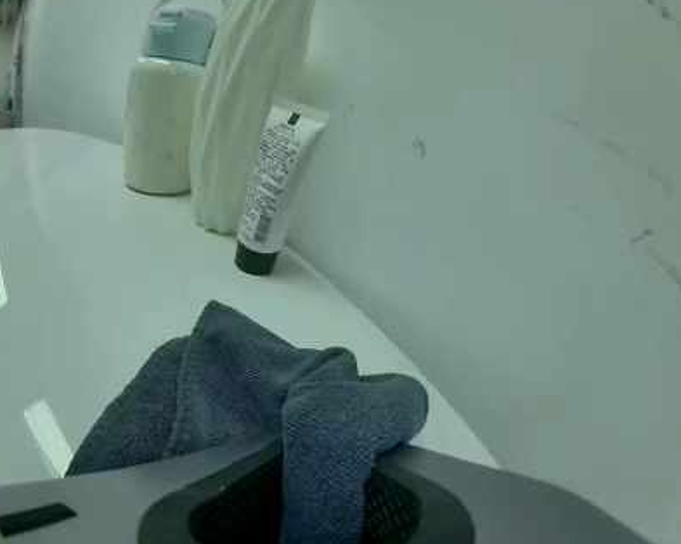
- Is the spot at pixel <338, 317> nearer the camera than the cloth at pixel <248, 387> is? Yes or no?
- No
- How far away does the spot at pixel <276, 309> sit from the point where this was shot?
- 17.5 centimetres
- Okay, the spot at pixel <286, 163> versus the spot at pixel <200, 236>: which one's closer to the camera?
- The spot at pixel <286, 163>
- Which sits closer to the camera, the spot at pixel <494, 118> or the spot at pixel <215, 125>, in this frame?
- The spot at pixel <494, 118>
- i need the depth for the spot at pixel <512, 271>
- 15.8 centimetres
